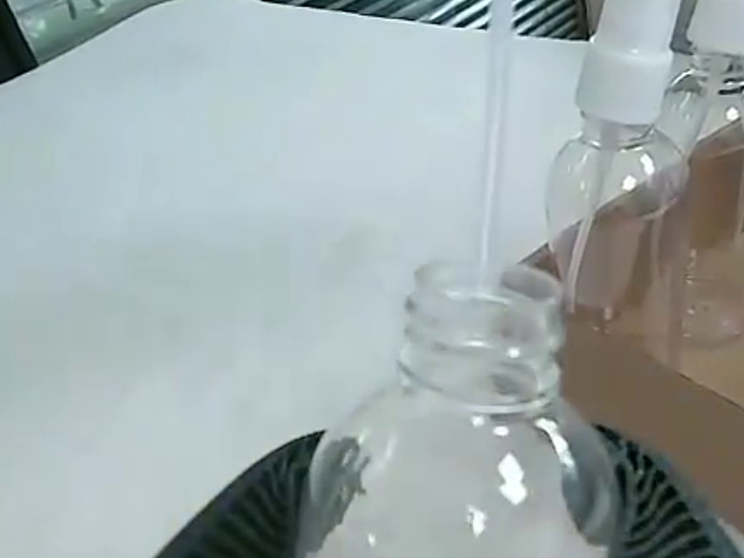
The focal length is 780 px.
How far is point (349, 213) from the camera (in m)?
0.416
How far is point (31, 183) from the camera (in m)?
0.498
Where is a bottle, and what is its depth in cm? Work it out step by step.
Pixel: (618, 175)
Opposite edges: (563, 146), (676, 149)
Span in the image = sqrt((676 - 563)^2 + (149 - 146)^2) = 113 px
Real span ≈ 3.2 cm
Depth = focal length * real span / span in the image = 780 * 3.2 / 113 = 22.1 cm
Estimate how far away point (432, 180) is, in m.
0.429
